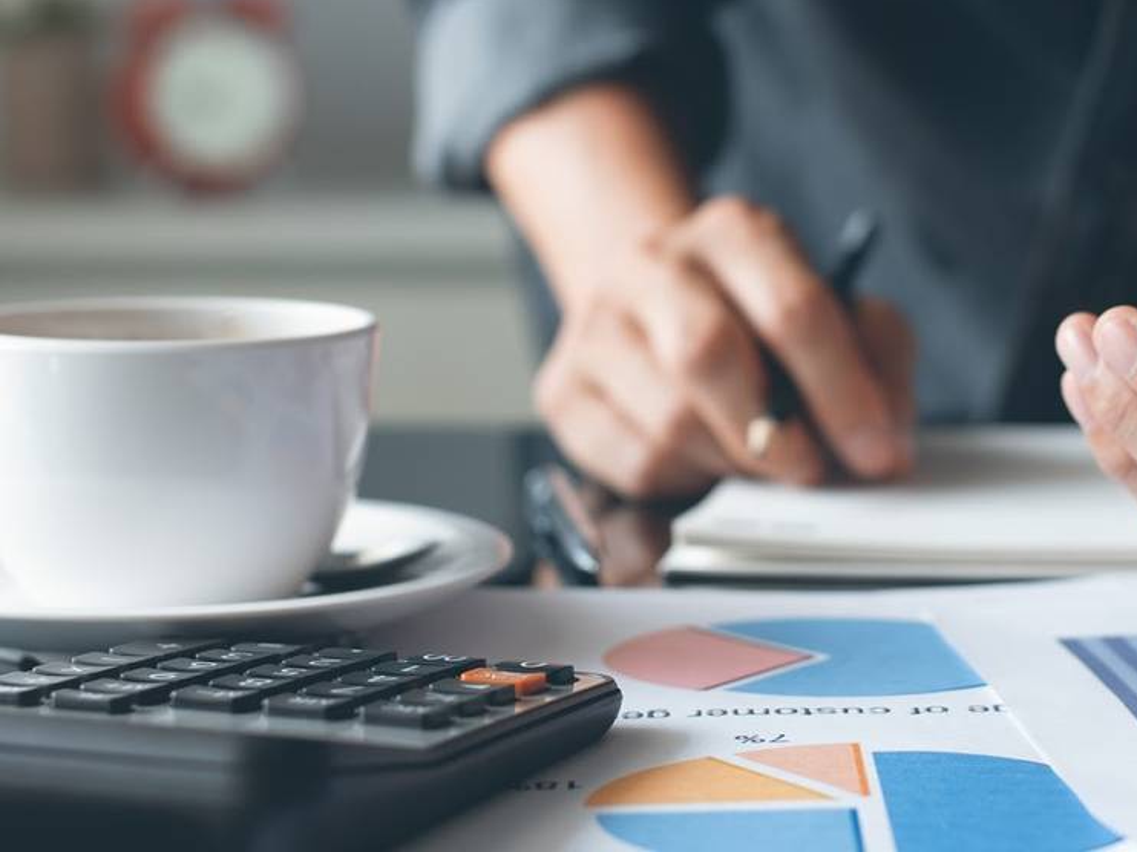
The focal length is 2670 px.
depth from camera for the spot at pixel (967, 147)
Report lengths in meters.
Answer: 0.971 m.
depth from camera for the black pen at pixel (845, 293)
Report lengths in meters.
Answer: 0.743 m.
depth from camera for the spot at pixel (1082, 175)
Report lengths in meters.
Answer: 0.866 m.
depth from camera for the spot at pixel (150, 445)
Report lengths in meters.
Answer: 0.525 m.
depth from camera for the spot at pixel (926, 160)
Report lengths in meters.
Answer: 0.982 m.
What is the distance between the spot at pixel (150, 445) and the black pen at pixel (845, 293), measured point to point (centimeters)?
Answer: 26.1 cm.
